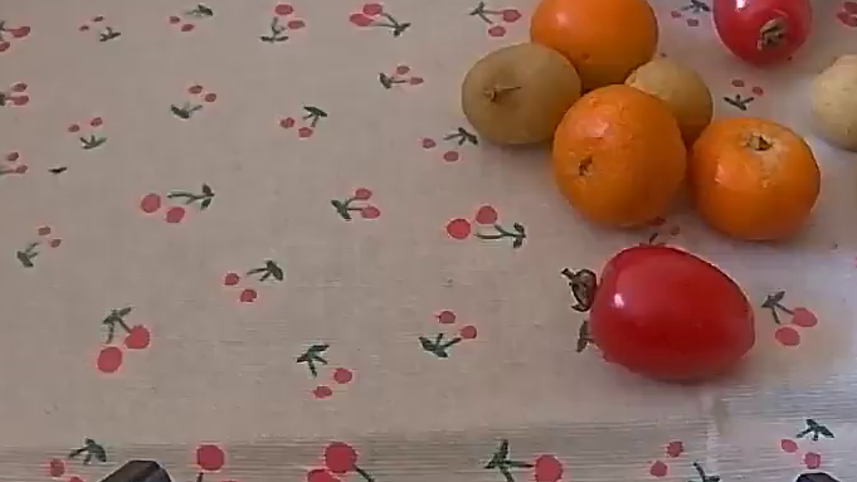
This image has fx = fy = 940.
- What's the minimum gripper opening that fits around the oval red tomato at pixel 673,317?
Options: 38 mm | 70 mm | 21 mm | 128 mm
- 38 mm
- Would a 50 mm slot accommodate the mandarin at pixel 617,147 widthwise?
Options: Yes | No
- Yes
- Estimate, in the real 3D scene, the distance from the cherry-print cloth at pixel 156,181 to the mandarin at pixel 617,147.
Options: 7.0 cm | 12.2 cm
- 12.2 cm
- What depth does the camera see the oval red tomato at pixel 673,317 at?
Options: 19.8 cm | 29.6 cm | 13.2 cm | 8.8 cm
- 19.8 cm
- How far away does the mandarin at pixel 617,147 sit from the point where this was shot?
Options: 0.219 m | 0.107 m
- 0.219 m
